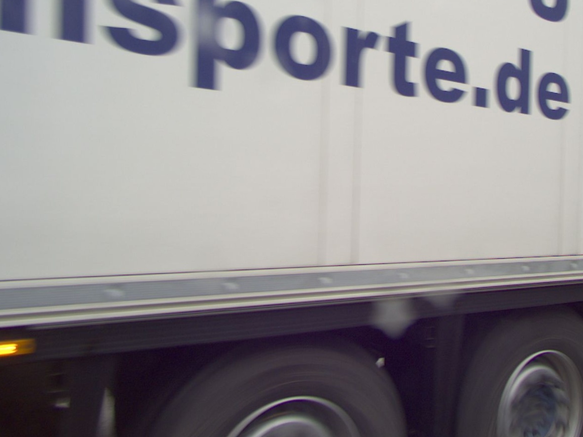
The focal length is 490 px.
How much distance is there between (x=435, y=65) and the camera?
1.82 m

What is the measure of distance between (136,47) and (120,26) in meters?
0.06

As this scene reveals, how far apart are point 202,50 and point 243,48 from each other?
0.14 meters

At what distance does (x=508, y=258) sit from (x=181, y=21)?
4.83 ft

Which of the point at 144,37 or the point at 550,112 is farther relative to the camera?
the point at 550,112

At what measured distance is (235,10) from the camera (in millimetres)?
1367

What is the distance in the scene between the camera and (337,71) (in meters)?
1.61

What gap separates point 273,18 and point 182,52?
1.02 ft

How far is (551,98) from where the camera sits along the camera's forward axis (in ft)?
6.79

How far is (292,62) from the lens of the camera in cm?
148

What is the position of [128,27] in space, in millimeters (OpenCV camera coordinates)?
(-418, -480, 1326)

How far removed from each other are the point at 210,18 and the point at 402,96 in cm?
73

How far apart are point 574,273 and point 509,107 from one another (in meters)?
0.85

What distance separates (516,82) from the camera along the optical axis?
1.98m

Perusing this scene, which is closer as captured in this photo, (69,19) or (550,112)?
(69,19)

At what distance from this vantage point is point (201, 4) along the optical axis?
1486 mm

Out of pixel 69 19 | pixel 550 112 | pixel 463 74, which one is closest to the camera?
pixel 69 19

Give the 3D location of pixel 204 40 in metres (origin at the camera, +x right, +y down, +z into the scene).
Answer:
(-0.24, -0.49, 1.43)

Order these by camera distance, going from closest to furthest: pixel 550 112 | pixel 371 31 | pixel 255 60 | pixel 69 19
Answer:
pixel 69 19
pixel 255 60
pixel 371 31
pixel 550 112

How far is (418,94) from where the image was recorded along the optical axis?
1.80m

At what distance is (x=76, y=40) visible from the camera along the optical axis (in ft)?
4.46

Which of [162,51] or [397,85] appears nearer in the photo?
[162,51]

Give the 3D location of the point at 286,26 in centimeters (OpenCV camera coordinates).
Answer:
(-1, -60, 159)
